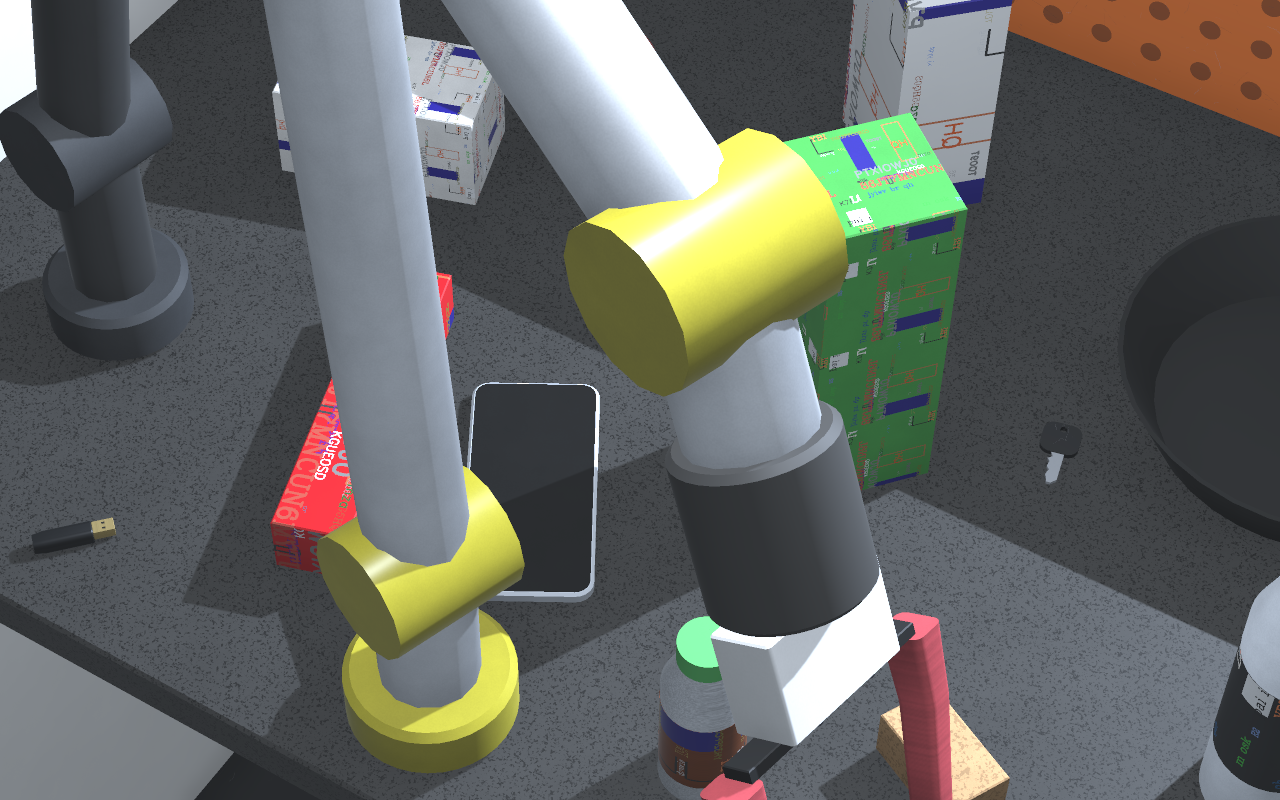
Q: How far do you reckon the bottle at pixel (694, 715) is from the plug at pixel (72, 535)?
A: About 1.2 feet.
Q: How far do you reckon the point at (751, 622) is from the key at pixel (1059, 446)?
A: About 1.8 feet.
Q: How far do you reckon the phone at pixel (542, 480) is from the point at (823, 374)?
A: About 0.6 feet.
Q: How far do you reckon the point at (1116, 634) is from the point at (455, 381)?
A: About 1.3 feet.
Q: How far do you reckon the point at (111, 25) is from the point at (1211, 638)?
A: About 2.2 feet.
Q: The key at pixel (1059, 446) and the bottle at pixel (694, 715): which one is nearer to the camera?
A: The bottle.
